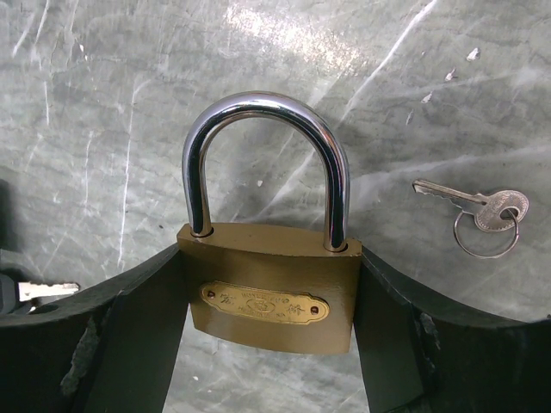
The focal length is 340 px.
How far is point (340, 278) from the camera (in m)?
0.12
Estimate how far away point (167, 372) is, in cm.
10.9
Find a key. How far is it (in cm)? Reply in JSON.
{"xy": [486, 208], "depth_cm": 13.3}
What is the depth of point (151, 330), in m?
0.10
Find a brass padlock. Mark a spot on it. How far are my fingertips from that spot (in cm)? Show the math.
Where the fingertips would meet: at (269, 246), depth: about 14.9 cm
Brass padlock: at (272, 287), depth: about 11.9 cm
Ahead = object depth - fingertip depth = 11.9 - 14.9 = -3.0 cm
Right of the fingertips: about 0.2 cm
Down from the fingertips: about 1.1 cm
Straight-line distance = sqrt(ahead^2 + right^2 + down^2) = sqrt((-3.0)^2 + 0.2^2 + 1.1^2) = 3.2 cm
